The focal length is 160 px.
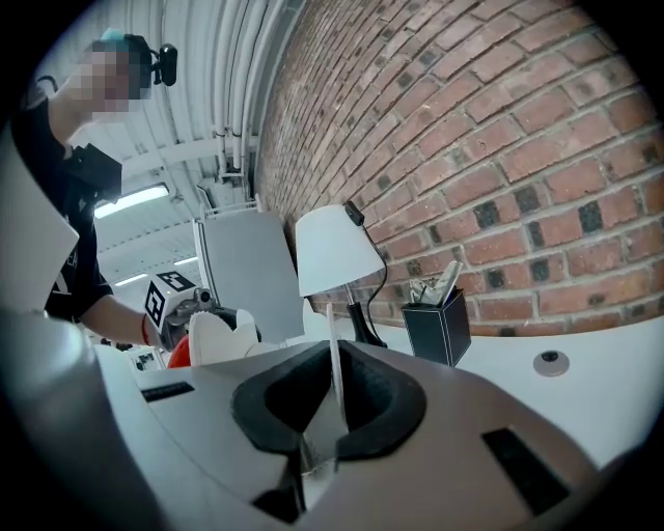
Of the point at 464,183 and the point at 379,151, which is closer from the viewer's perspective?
the point at 464,183

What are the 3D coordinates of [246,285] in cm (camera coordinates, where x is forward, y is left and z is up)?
(84.7, 51.1, -12.4)

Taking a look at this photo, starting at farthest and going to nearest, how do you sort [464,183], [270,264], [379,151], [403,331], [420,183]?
[270,264]
[403,331]
[379,151]
[420,183]
[464,183]

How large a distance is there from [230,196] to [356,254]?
2.652 metres

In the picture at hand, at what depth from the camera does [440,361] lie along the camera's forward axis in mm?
217

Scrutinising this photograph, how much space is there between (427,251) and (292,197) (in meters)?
0.872

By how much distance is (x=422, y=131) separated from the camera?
245 millimetres

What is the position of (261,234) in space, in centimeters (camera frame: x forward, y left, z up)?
(95.3, 46.2, 19.4)

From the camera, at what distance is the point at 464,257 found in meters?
0.260

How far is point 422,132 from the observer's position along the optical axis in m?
0.246

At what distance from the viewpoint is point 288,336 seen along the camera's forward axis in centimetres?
90.4

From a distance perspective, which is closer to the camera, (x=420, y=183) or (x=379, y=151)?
(x=420, y=183)

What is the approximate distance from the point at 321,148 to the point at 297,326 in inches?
38.06

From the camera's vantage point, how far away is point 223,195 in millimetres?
1991

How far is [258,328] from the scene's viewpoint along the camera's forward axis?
0.829 meters

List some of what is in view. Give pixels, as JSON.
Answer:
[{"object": "thin white panel", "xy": [334, 358]}]

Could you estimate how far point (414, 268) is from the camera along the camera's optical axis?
36.9cm

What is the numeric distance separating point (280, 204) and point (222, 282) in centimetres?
73.1
